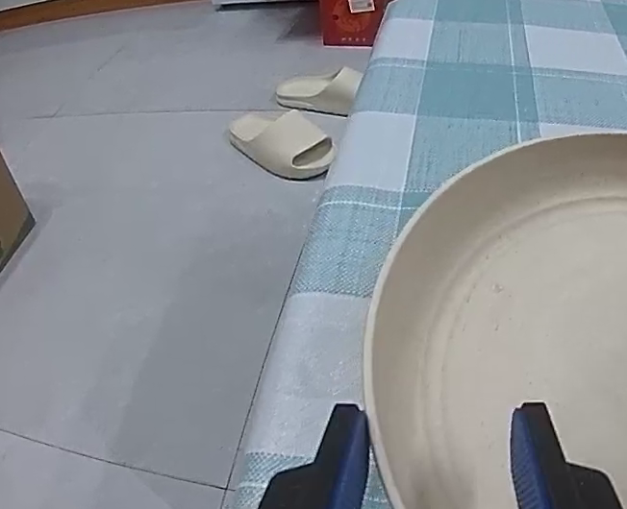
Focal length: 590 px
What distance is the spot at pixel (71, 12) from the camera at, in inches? 77.6 in
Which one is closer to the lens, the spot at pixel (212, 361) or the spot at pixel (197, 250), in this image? the spot at pixel (212, 361)
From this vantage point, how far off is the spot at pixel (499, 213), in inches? 7.0 in
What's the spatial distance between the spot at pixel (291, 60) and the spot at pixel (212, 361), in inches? 34.3 in
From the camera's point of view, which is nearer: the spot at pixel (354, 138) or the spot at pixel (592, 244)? the spot at pixel (592, 244)
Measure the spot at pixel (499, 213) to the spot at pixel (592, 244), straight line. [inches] 1.3 in
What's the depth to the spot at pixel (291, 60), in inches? 55.6 in
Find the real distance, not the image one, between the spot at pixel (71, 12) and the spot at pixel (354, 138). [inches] 81.9 in
